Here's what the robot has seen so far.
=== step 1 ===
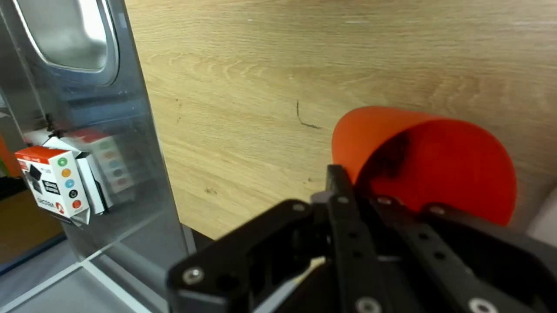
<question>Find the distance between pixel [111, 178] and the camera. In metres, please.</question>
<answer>0.767</answer>
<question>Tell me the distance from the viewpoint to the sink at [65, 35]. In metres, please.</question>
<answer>0.604</answer>
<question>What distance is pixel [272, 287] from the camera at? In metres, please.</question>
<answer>0.110</answer>
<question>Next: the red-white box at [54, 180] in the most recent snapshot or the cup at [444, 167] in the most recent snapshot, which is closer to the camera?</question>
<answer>cup</answer>
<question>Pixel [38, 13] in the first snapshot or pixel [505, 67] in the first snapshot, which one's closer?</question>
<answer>pixel [505, 67] in the first snapshot</answer>
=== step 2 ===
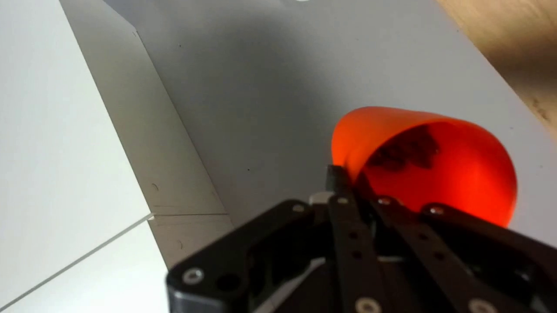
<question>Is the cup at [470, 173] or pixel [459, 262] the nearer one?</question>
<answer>pixel [459, 262]</answer>
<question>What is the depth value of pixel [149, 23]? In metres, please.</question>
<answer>0.896</answer>
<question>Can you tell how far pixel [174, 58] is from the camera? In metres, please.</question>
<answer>0.861</answer>
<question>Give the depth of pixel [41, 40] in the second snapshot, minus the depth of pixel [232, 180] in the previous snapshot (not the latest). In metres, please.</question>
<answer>0.092</answer>
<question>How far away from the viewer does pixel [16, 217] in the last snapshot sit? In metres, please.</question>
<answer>0.499</answer>
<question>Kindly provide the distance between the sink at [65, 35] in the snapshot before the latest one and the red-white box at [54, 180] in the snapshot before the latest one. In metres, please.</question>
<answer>0.384</answer>
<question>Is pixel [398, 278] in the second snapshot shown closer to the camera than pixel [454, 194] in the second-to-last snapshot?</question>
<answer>Yes.</answer>
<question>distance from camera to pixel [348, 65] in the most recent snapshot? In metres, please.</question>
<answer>0.732</answer>
